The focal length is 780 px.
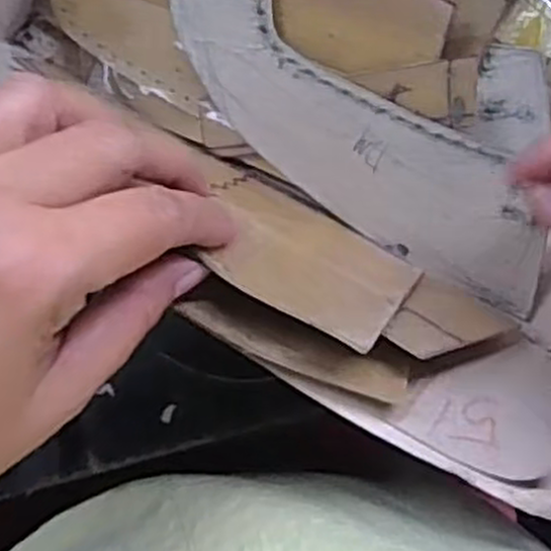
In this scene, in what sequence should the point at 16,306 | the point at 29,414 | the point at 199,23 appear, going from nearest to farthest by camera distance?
the point at 16,306, the point at 29,414, the point at 199,23

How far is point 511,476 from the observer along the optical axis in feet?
0.907

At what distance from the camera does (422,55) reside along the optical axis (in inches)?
11.14

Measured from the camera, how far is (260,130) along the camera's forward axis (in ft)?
1.048

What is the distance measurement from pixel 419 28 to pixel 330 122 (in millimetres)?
53

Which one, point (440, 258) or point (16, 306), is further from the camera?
point (440, 258)

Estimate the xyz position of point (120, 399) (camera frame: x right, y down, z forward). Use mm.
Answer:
(-62, 49, 351)

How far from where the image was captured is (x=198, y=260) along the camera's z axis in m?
0.263

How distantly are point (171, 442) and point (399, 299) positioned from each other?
0.119m

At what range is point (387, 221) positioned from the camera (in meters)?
0.326

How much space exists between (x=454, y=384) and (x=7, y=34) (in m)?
0.234

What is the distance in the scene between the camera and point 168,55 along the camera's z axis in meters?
0.322

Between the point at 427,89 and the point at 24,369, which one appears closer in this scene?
the point at 24,369

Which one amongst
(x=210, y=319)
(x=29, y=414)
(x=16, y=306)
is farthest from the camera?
(x=210, y=319)

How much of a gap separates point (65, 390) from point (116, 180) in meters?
0.060

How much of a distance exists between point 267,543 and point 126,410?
90 millimetres

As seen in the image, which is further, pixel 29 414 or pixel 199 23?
pixel 199 23

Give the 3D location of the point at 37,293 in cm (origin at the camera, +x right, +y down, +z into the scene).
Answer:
(-5.7, 0.3, 20.6)

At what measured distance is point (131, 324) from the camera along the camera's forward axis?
250 mm

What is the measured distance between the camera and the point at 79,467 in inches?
13.80

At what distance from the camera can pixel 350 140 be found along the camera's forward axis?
30.8 centimetres

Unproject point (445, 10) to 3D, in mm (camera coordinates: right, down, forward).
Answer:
(61, -97, 271)

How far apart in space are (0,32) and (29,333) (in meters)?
0.176
